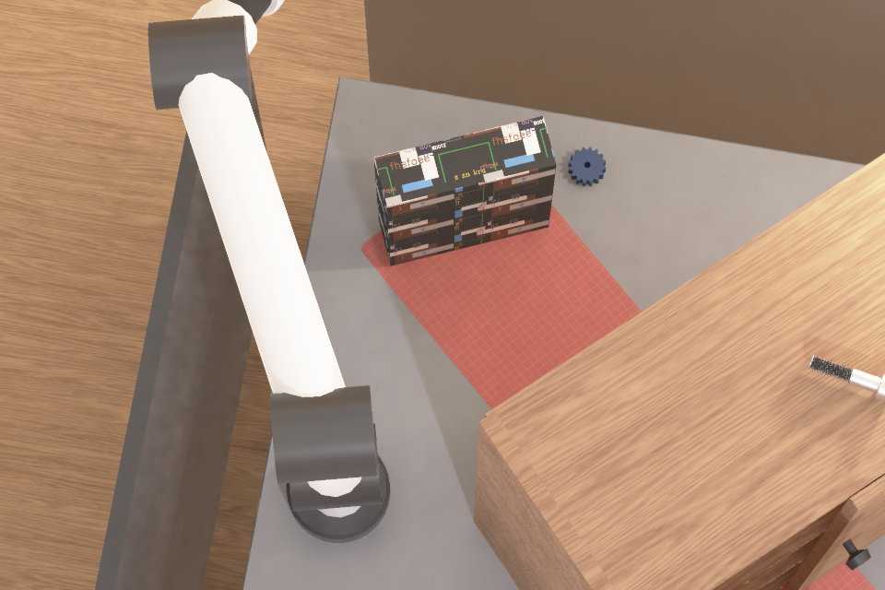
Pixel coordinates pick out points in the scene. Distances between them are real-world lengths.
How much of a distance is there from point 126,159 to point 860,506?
170.1 centimetres

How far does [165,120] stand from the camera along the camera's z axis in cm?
462.4

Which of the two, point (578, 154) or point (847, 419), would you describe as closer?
point (847, 419)

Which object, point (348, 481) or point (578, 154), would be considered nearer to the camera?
point (348, 481)

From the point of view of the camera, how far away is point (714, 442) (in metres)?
3.191

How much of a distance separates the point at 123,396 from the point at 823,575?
1166 millimetres

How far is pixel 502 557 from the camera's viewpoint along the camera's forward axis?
372.6cm

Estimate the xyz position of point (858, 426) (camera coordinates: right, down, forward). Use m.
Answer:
(0.395, 0.125, 3.194)

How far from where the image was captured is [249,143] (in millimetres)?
3314

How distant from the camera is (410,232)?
146.48 inches

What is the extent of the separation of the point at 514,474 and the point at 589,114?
4.640 feet

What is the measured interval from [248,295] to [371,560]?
1.965 feet

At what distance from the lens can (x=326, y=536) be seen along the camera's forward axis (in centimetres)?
375.0

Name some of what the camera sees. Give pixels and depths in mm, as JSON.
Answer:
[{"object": "box", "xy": [465, 190], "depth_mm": 3599}]

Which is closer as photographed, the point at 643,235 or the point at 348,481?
the point at 348,481

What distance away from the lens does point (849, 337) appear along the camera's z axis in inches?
126.50

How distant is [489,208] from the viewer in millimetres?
3706

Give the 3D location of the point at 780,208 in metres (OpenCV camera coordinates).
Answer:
(0.388, -0.099, 3.867)
